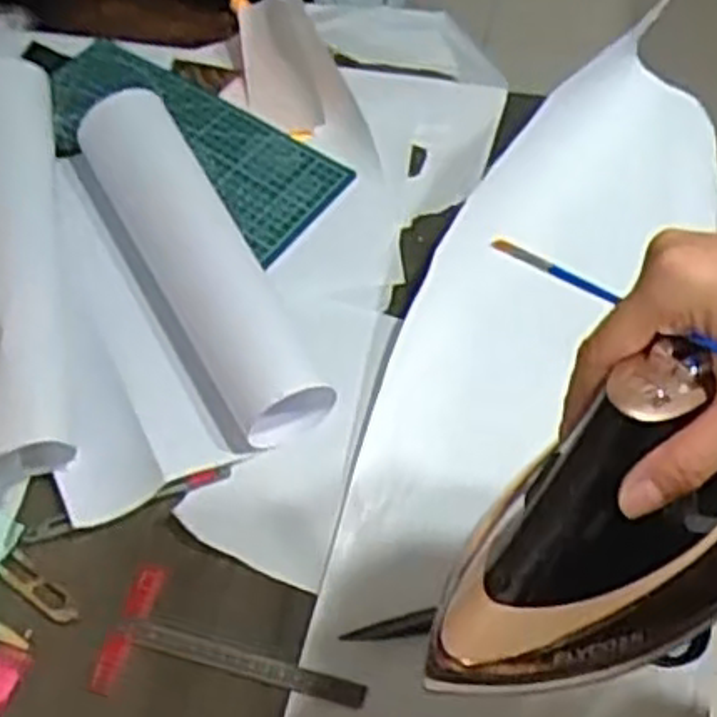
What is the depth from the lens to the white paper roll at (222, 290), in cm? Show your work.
Edge pixels: (99, 101), (297, 436)
Actual size across the view ~ 29.7 cm
Apparent size = sqrt((297 - 99)**2 + (436 - 101)**2) = 389 px
Focal length ~ 1020 px
Distance from the camera = focal length * actual size / apparent size = 1020 * 29.7 / 389 = 77.9 cm
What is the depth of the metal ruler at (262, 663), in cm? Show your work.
Edge pixels: (131, 628), (364, 699)
Actual size across the view ~ 15.6 cm
Apparent size = sqrt((364 - 131)**2 + (699 - 628)**2) = 244 px
Distance from the camera = focal length * actual size / apparent size = 1020 * 15.6 / 244 = 65.2 cm
